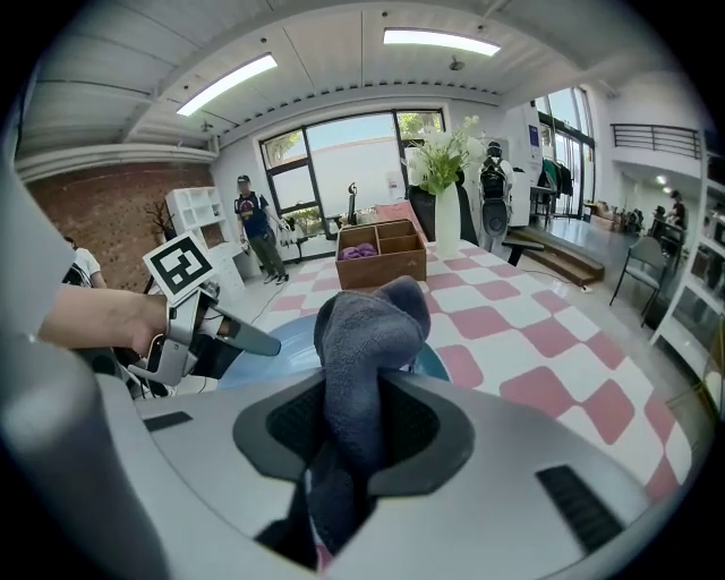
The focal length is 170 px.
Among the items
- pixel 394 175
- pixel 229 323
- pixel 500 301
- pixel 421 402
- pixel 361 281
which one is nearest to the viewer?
pixel 421 402

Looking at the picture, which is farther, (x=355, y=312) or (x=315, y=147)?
(x=315, y=147)

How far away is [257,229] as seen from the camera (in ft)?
7.248

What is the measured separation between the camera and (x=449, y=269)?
393 millimetres

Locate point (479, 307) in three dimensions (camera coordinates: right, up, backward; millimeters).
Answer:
(205, -38, -255)

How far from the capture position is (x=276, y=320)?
32.7 cm

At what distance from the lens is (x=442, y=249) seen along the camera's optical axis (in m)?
0.460

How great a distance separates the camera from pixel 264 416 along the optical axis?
46 mm

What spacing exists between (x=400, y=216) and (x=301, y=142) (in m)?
2.444

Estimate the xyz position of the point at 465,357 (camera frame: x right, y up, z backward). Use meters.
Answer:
(0.132, -0.090, -0.184)

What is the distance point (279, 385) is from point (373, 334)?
55mm

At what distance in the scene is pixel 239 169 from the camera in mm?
2533

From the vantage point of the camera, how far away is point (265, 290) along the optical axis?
2.535 metres

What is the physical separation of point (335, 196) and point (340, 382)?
3.447m

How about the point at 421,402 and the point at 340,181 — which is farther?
the point at 340,181

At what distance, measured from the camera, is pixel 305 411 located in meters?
0.070

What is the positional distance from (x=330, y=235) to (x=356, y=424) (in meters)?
2.760
